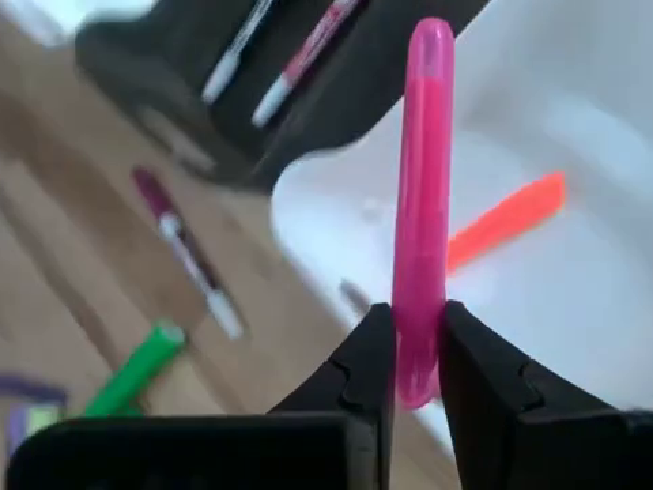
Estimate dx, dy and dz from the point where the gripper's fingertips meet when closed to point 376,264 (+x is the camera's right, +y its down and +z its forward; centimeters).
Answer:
(0.2, -0.9, 10.5)

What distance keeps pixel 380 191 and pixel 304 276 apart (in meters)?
0.07

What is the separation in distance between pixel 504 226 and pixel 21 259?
14.37 inches

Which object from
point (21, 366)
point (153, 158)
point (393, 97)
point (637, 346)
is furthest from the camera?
point (21, 366)

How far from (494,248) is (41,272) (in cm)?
33.4

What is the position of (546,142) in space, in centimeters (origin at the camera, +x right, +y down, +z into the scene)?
(10.3, -4.8, 19.6)

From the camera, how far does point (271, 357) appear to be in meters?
0.26

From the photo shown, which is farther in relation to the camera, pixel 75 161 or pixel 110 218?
pixel 75 161

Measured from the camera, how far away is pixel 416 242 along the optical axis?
0.10m

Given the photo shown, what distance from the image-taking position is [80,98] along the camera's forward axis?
367 millimetres

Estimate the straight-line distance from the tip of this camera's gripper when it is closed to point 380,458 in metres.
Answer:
0.05

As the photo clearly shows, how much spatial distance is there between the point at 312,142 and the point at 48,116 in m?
0.25

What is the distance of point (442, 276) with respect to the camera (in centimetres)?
9.8

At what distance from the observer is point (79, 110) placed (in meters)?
0.37

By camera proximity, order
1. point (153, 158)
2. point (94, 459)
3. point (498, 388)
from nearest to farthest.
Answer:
point (94, 459), point (498, 388), point (153, 158)

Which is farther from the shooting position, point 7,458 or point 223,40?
point 7,458

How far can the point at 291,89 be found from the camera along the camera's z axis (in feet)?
0.88

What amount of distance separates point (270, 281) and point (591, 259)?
170 mm

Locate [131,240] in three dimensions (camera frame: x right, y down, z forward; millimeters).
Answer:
(-133, -3, 320)

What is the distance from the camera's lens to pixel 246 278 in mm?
271

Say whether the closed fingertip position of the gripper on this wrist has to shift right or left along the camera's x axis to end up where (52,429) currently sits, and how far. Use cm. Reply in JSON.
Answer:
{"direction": "left", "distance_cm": 4.5}

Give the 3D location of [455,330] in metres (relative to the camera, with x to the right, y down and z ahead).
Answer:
(0.026, 0.017, 0.086)

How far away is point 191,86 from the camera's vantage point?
286 millimetres

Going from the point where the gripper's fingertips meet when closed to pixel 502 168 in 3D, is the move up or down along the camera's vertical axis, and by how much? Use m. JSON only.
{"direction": "up", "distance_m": 0.056}

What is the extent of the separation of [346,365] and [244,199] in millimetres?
220

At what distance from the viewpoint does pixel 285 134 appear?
0.878ft
